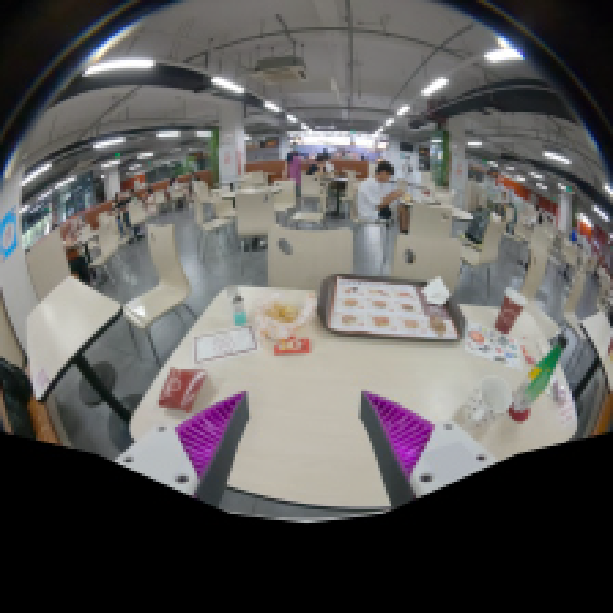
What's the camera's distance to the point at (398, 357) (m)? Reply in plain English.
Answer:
About 0.514 m from the camera.
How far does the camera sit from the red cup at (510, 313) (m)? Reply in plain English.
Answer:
Roughly 0.511 m.
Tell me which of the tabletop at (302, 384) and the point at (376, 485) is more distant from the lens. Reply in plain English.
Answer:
I think the tabletop at (302, 384).
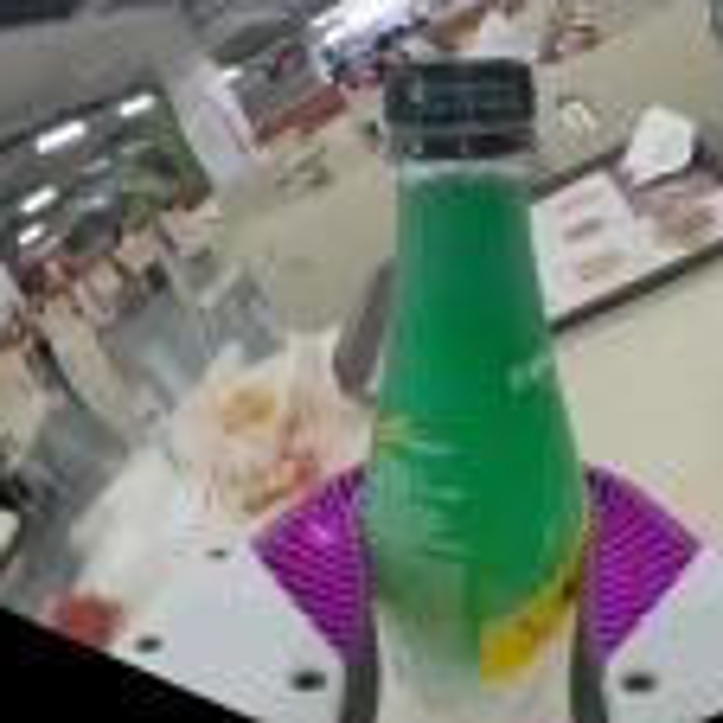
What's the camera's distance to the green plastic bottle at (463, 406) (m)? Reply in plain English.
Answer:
About 0.089 m from the camera.
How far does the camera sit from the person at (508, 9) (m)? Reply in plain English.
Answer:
Roughly 2.081 m.
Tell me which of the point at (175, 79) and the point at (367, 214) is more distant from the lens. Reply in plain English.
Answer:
I think the point at (175, 79).
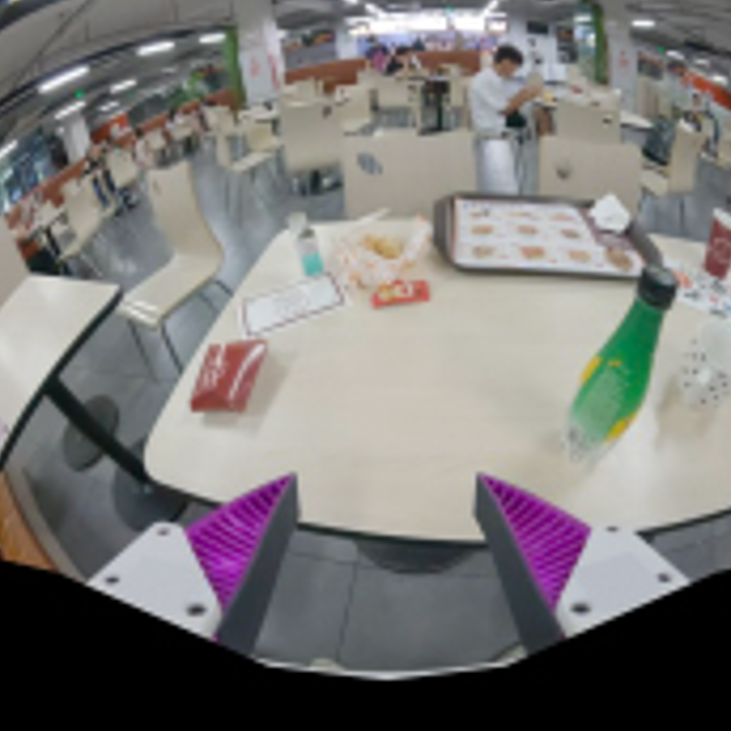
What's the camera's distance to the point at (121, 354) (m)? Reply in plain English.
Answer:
About 1.747 m from the camera.
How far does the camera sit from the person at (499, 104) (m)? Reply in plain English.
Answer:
Roughly 1.921 m.
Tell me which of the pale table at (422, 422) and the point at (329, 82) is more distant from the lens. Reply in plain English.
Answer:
I think the point at (329, 82).
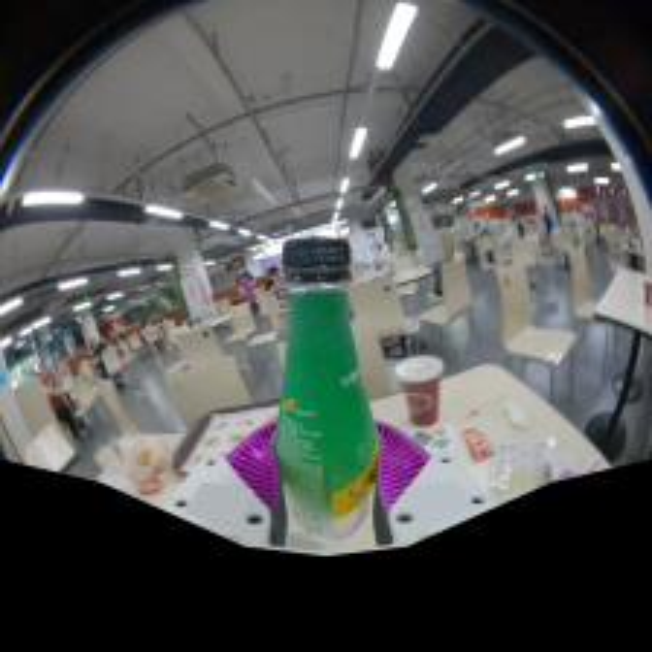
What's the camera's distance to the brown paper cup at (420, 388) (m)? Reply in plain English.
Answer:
About 0.425 m from the camera.
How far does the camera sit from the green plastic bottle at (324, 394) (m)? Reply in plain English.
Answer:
Roughly 0.085 m.
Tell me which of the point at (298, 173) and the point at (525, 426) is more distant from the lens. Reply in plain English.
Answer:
I think the point at (298, 173).
